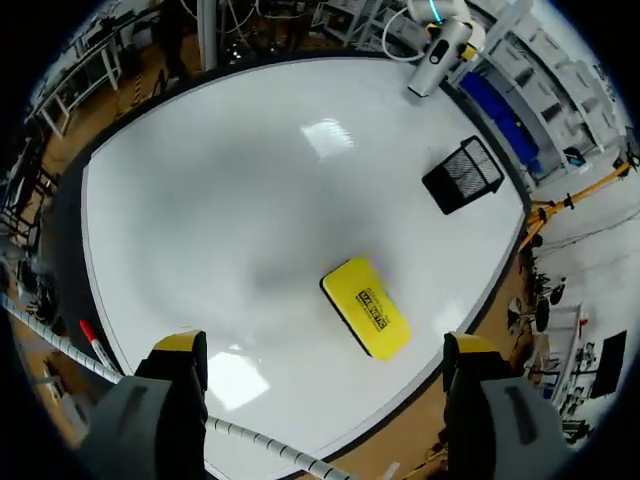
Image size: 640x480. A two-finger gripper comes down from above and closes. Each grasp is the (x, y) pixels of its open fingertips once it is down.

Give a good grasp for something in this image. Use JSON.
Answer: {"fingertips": [[337, 331], [388, 292]]}

